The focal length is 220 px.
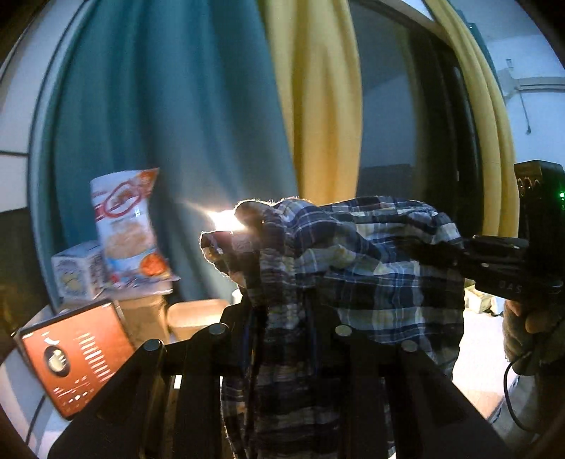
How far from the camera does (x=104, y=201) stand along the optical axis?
40.8 cm

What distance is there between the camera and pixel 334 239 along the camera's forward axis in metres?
0.12

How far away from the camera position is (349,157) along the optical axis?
21.02 inches

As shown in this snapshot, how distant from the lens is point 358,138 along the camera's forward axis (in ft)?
1.71

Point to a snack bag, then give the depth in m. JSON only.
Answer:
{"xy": [123, 226], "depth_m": 0.416}

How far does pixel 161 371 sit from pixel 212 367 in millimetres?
20

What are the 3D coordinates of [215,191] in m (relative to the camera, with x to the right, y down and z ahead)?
(-0.152, -0.101, 0.488)

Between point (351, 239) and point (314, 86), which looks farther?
point (314, 86)

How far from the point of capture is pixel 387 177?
1.06 m

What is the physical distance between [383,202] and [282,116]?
35.1 centimetres

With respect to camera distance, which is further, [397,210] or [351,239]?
[397,210]

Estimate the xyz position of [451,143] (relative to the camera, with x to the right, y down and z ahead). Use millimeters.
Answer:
(939, -502, 846)

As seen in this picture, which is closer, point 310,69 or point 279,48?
point 279,48

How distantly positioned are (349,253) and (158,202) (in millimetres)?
515

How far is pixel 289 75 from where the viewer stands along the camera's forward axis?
0.43m

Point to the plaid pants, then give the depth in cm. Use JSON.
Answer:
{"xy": [353, 275], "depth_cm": 12.5}

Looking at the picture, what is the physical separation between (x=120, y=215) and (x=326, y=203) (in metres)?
0.54

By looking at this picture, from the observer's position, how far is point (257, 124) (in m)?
0.44

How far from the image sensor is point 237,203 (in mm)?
509
